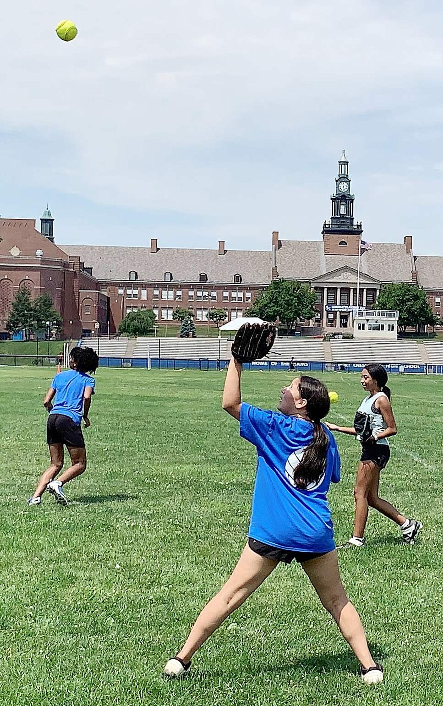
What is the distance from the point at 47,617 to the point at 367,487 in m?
3.51

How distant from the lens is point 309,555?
4.92m

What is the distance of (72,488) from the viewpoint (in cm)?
1181

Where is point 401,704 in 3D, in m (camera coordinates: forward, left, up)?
(4.82, -1.02, -2.00)

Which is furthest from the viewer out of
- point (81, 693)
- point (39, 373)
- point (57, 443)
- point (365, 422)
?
point (39, 373)

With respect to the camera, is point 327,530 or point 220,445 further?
point 220,445

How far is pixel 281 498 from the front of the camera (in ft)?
16.1

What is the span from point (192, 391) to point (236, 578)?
32.2 metres

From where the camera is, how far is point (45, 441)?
56.1ft

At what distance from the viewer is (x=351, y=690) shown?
502cm

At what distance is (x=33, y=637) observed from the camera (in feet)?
19.1

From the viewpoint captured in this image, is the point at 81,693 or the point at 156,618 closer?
the point at 81,693

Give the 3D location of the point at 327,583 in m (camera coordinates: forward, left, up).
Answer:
(5.03, -0.63, -1.36)

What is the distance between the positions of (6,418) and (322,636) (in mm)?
17053

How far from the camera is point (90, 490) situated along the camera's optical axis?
11695 millimetres

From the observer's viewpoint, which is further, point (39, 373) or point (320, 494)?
point (39, 373)

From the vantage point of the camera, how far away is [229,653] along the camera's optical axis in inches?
218

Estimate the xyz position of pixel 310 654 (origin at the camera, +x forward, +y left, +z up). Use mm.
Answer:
(5609, -587, -1994)

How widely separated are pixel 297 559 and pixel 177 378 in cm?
4500

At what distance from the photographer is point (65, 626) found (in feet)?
19.9

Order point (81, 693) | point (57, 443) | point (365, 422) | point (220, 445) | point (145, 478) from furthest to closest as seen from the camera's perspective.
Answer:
point (220, 445), point (145, 478), point (57, 443), point (365, 422), point (81, 693)

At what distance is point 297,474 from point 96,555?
3796 millimetres

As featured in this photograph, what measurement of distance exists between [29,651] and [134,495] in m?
5.75
